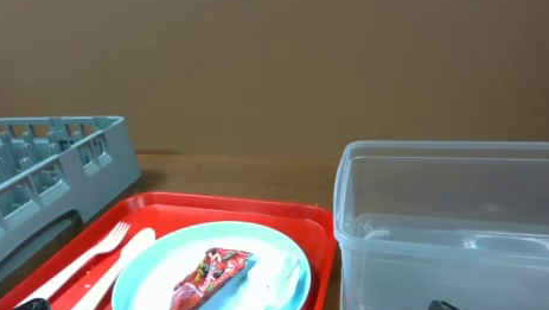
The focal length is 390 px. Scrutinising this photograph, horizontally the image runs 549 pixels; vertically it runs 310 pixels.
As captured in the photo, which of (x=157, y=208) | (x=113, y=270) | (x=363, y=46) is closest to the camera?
(x=113, y=270)

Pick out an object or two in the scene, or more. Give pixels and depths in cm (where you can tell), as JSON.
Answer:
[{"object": "plate", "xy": [217, 291], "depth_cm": 34.7}, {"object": "clear tub", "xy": [479, 238]}]

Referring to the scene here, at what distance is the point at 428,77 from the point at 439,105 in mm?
42

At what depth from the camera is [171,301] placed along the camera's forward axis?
33.3 centimetres

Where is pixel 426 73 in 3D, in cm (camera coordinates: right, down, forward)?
(20.6, -11.1, 55.3)

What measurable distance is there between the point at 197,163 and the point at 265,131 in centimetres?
12.9

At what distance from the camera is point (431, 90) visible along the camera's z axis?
1.839ft

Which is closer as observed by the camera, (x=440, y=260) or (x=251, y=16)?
(x=440, y=260)

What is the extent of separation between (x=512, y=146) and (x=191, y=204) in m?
0.367

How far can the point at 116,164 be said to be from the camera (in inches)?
22.21

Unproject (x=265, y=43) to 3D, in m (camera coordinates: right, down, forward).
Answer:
(-0.016, -0.167, 0.589)

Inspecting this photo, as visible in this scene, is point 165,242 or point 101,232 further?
point 101,232

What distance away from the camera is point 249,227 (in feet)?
1.397

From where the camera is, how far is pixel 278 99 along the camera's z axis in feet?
2.028

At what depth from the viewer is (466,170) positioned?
39.4 centimetres

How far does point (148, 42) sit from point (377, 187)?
44.1 centimetres

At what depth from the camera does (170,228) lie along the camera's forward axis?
467 mm

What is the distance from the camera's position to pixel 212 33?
1.976 ft
